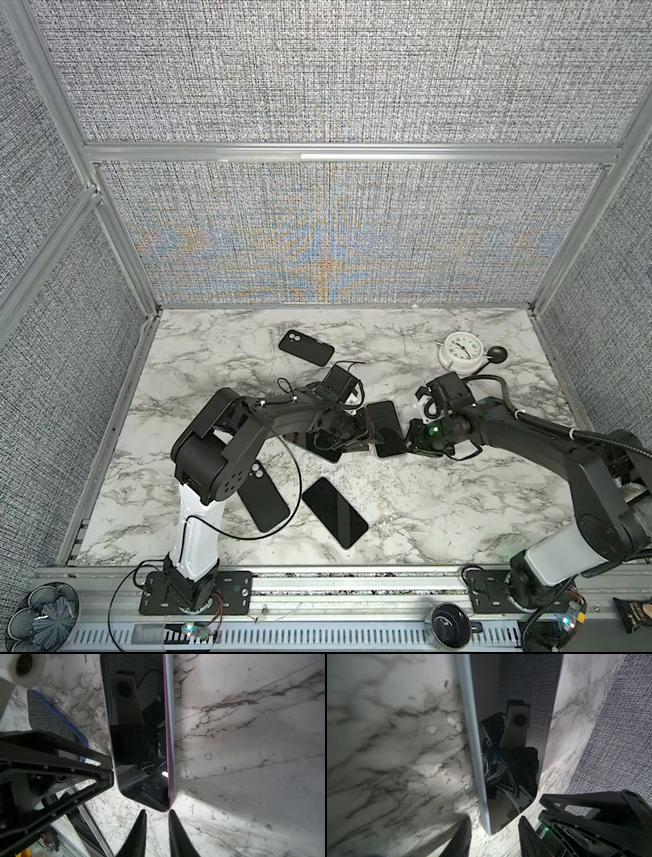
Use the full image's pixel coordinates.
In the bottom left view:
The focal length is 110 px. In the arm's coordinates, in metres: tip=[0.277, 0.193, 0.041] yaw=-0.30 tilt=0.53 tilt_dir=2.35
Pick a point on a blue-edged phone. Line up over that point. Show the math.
Blue-edged phone: pixel (52, 718)
Where the gripper would land: (164, 805)
Gap right in the image ≈ -0.186 m
Gap up in the image ≈ 0.077 m
Image right, in the arm's axes = (cos(yaw), sin(yaw)) = (cos(-0.30), sin(-0.30)) = (0.955, -0.296)
Image up, in the arm's axes = (-sin(yaw), cos(yaw)) = (0.296, 0.955)
Move = gap right * image right + gap up * image up = -0.186 * (0.955, -0.296) + 0.077 * (0.296, 0.955) = (-0.155, 0.129) m
Target = tip + move = (0.277, 0.193) + (-0.155, 0.129) = (0.122, 0.322) m
Length of the move = sqrt((-0.155)^2 + 0.129^2) = 0.202 m
Lined up before moving (within 0.02 m)? 0.202 >= 0.02, so no
